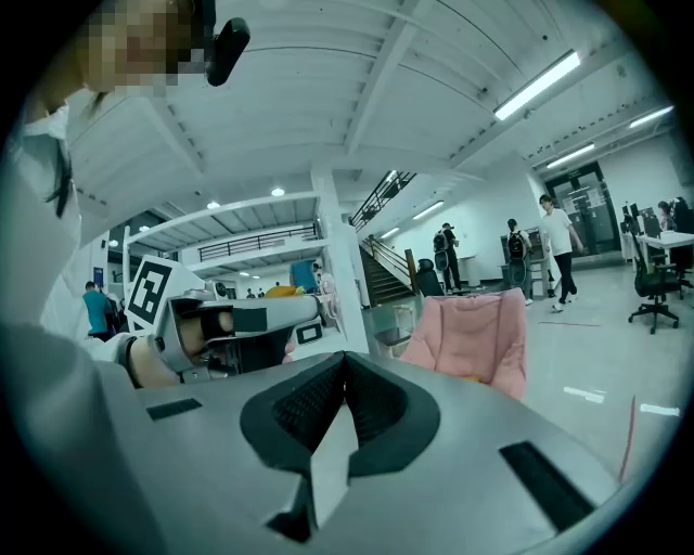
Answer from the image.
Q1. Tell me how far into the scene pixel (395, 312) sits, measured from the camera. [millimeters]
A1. approximately 1917 millimeters

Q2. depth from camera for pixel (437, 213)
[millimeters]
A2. approximately 4266 millimeters

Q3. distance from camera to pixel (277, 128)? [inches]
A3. approximately 54.0 inches

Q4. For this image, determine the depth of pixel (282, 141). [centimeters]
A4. approximately 158.7 centimeters

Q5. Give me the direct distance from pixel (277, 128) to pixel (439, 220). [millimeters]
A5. approximately 4508 millimeters

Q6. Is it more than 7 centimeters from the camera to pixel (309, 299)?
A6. yes

